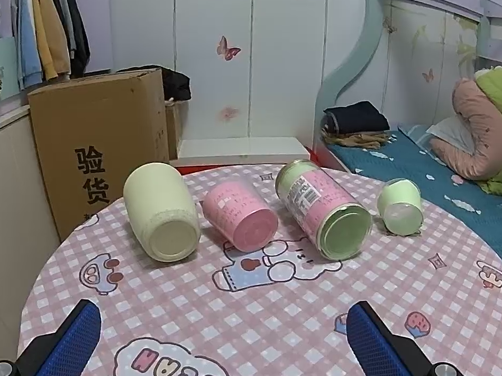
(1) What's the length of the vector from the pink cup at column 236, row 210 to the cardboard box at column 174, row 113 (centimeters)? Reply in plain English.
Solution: The real-world distance between the pink cup at column 236, row 210 and the cardboard box at column 174, row 113 is approximately 118.7 centimeters.
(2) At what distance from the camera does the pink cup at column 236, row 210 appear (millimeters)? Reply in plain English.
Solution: The range from the camera to the pink cup at column 236, row 210 is 331 millimeters.
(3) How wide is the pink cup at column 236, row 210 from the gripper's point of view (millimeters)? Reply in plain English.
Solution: A gripper closing on the pink cup at column 236, row 210 needs an opening of about 56 millimeters.
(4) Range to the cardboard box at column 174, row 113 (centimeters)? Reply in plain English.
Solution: The cardboard box at column 174, row 113 lies at roughly 140.4 centimeters from the camera.
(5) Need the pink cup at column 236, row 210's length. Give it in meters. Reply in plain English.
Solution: At its longest, the pink cup at column 236, row 210 measures roughly 0.085 meters.
